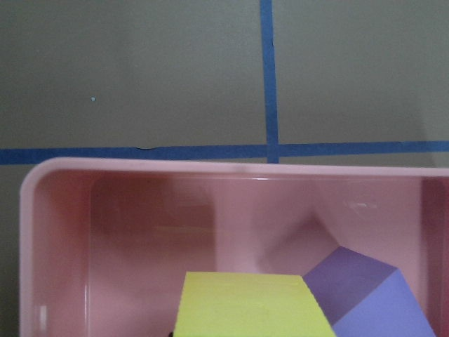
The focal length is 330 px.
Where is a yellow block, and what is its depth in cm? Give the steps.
Pixel: (223, 305)
Opposite edges: (179, 304), (318, 304)
Size in the image = 318 − 179 = 139 px
Physical size ≈ 6.0 cm
Depth = focal length × physical size / size in the image = 330 × 6.0 / 139 = 14.2 cm
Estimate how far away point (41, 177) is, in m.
0.12
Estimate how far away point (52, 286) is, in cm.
14.7
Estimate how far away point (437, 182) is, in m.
0.29
